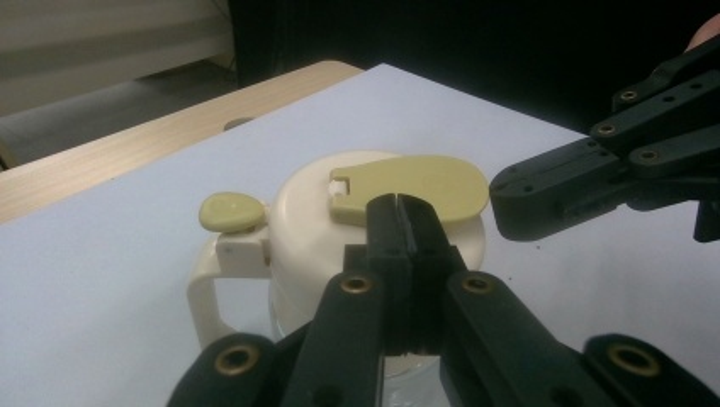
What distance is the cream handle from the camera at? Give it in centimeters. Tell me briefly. Depth: 14.4 centimetres.
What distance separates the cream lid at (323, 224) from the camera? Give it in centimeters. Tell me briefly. The cream lid at (323, 224) sits about 12.1 centimetres away.
